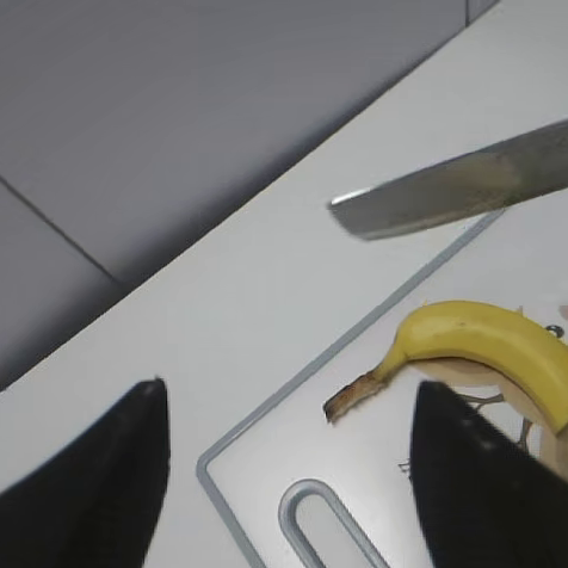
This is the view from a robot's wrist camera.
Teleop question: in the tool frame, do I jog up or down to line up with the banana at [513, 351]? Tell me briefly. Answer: It's down in the gripper's frame.
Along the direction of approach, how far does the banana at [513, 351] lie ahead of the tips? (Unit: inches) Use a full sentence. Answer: Along the tool axis, the banana at [513, 351] sits beyond the tool tip by 8.3 inches.
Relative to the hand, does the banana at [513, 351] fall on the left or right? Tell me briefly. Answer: The banana at [513, 351] is positioned to the gripper's right.
